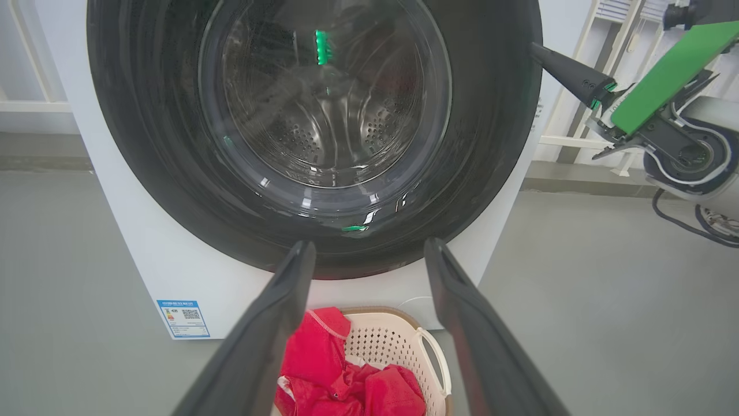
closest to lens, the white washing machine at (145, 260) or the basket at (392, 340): the white washing machine
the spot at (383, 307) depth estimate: 19.5 inches
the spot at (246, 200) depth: 15.6 inches
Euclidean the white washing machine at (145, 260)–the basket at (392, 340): 17.0 inches
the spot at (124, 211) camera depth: 15.0 inches
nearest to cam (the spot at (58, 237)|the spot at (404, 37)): the spot at (404, 37)
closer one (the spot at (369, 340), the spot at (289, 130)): the spot at (289, 130)
